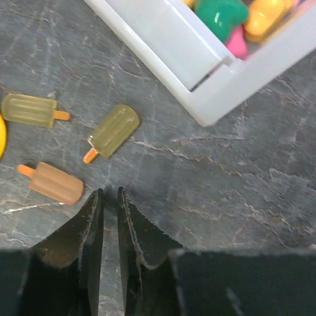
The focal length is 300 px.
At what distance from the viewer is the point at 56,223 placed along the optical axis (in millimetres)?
151

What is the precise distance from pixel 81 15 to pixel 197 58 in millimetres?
74

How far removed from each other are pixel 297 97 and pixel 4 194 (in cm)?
15.7

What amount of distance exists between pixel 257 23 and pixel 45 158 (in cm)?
11.8

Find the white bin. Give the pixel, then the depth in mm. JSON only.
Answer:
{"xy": [182, 57], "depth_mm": 118}

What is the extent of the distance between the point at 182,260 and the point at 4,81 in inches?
5.84

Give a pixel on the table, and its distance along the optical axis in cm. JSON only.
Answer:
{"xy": [273, 169], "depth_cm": 16.0}

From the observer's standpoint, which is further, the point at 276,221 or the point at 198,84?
the point at 276,221

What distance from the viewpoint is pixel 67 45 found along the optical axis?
0.151m

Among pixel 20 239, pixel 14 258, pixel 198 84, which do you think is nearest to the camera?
pixel 14 258

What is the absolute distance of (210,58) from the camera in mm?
115

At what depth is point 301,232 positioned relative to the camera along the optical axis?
0.162 m

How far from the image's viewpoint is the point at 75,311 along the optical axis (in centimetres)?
5.9

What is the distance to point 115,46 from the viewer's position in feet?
0.503

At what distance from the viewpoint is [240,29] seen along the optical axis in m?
0.142

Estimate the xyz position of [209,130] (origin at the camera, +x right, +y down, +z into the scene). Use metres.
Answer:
(0.025, -0.013, 0.158)

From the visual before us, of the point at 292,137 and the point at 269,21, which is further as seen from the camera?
the point at 292,137

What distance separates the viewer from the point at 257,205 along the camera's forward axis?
0.160 m

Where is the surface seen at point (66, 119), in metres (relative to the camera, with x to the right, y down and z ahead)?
(-0.047, -0.020, 0.151)
